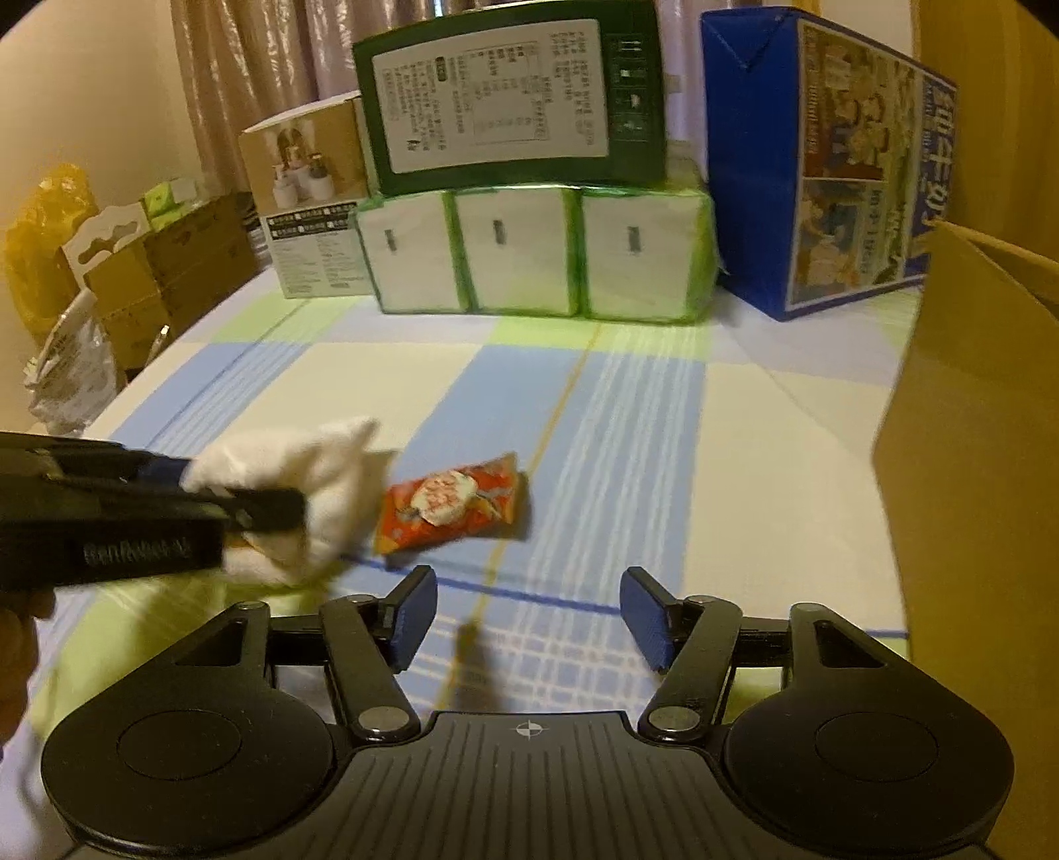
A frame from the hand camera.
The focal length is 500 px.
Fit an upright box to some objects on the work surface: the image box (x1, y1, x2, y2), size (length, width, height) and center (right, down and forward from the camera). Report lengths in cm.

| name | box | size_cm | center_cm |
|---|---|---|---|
| red snack packet | [374, 452, 521, 555] | [6.6, 2.8, 1.9] | [-3.5, 3.4, 20.8] |

